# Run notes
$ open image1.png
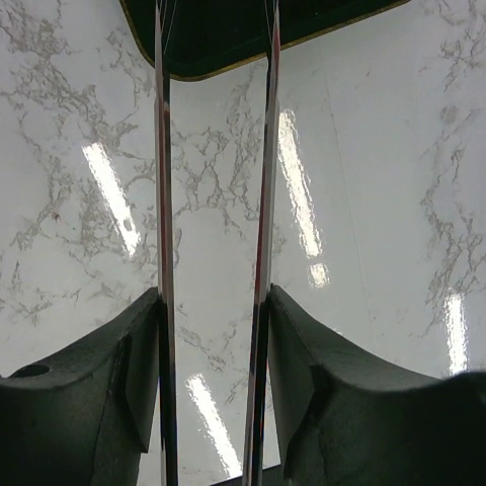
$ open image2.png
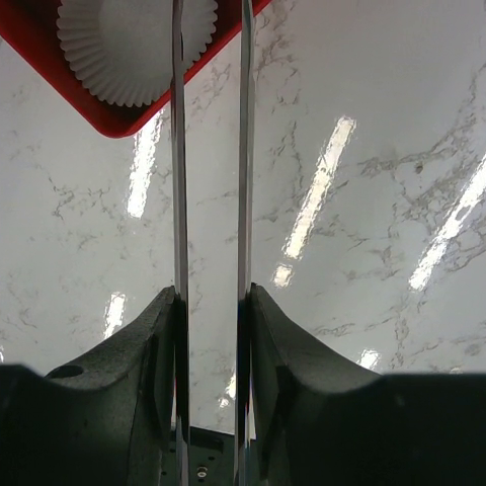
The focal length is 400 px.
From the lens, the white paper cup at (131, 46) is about 21.8 cm away.
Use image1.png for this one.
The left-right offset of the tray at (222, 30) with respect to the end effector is 0.5 cm to the right.
